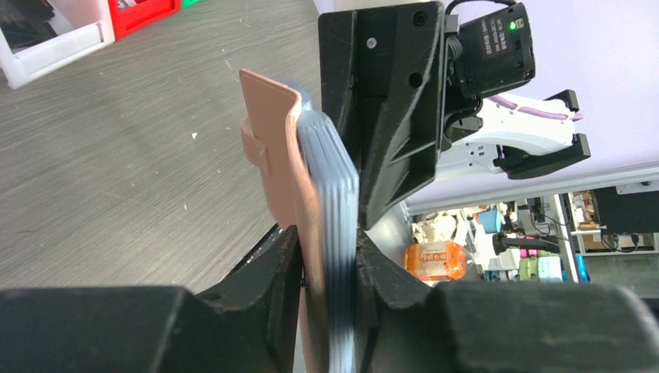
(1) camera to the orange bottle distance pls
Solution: 0.900 m.
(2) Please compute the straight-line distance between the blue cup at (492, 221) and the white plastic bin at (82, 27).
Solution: 1.649 m.
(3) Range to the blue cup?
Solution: 1.590 m.
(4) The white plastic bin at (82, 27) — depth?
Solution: 0.347 m.
